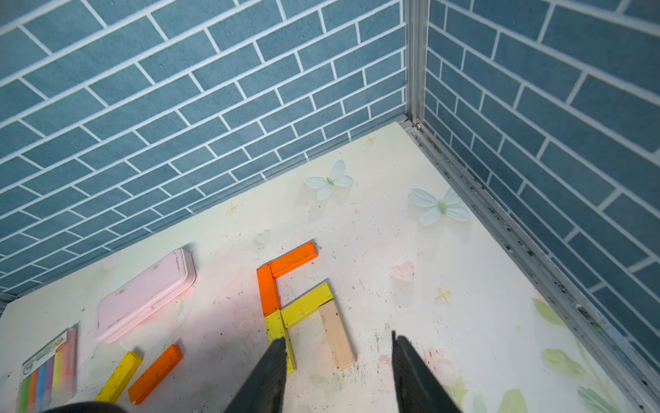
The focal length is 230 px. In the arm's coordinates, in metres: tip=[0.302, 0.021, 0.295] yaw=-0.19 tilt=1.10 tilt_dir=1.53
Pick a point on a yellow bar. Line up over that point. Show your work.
Yellow bar: at (276, 330)
Where the gripper would land: (392, 379)
Gap right in the picture ≈ -0.176 m
Gap up in the picture ≈ 0.062 m
Picture right, in the arm's axes = (cos(yaw), sin(yaw)) = (cos(-0.19), sin(-0.19)) = (0.982, -0.189)
Picture up, in the arm's axes = (-sin(yaw), cos(yaw)) = (0.189, 0.982)
Move = gap right · picture right + gap up · picture up = -0.176 · (0.982, -0.189) + 0.062 · (0.189, 0.982) = (-0.161, 0.094) m
Target = tip + move = (0.302, 0.021) + (-0.161, 0.094) = (0.141, 0.115) m
Distance to move = √((-0.161)² + 0.094²) = 0.186 m
Lined up before moving (within 0.02 m)? 0.186 ≥ 0.02, so no
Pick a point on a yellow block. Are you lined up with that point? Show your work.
Yellow block: at (308, 303)
Where the gripper would land: (392, 379)
Gap right in the picture ≈ -0.123 m
Gap up in the picture ≈ 0.100 m
Picture right, in the arm's axes = (cos(yaw), sin(yaw)) = (cos(-0.19), sin(-0.19)) = (0.982, -0.189)
Picture up, in the arm's axes = (-sin(yaw), cos(yaw)) = (0.189, 0.982)
Move = gap right · picture right + gap up · picture up = -0.123 · (0.982, -0.189) + 0.100 · (0.189, 0.982) = (-0.102, 0.121) m
Target = tip + move = (0.302, 0.021) + (-0.102, 0.121) = (0.200, 0.142) m
Distance to move = √((-0.102)² + 0.121²) = 0.158 m
Lined up (within 0.02 m)? 0.158 ≥ 0.02, so no
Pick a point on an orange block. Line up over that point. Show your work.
Orange block: at (303, 254)
Where the gripper would land: (392, 379)
Gap right in the picture ≈ -0.137 m
Gap up in the picture ≈ 0.184 m
Picture right, in the arm's axes = (cos(yaw), sin(yaw)) = (cos(-0.19), sin(-0.19)) = (0.982, -0.189)
Picture up, in the arm's axes = (-sin(yaw), cos(yaw)) = (0.189, 0.982)
Move = gap right · picture right + gap up · picture up = -0.137 · (0.982, -0.189) + 0.184 · (0.189, 0.982) = (-0.100, 0.207) m
Target = tip + move = (0.302, 0.021) + (-0.100, 0.207) = (0.202, 0.228) m
Distance to move = √((-0.100)² + 0.207²) = 0.230 m
Lined up before moving (within 0.02 m)? 0.230 ≥ 0.02, so no
